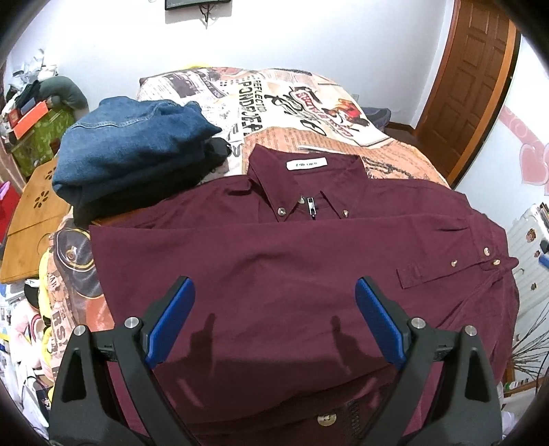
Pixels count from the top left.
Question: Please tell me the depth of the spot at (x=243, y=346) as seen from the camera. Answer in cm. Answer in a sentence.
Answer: The spot at (x=243, y=346) has a depth from the camera of 14.6 cm.

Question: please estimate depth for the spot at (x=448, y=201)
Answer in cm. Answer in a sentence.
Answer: The camera is separated from the spot at (x=448, y=201) by 26.3 cm.

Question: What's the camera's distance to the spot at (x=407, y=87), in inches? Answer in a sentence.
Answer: Looking through the camera, the spot at (x=407, y=87) is about 56.3 in away.

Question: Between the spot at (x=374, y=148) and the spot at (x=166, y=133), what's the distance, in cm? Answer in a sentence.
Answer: The distance separating the spot at (x=374, y=148) and the spot at (x=166, y=133) is roughly 45.5 cm.

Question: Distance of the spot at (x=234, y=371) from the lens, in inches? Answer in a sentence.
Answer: Along the camera's viewing axis, the spot at (x=234, y=371) is 5.1 in out.

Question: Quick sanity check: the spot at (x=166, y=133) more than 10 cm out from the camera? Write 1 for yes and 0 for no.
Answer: 1

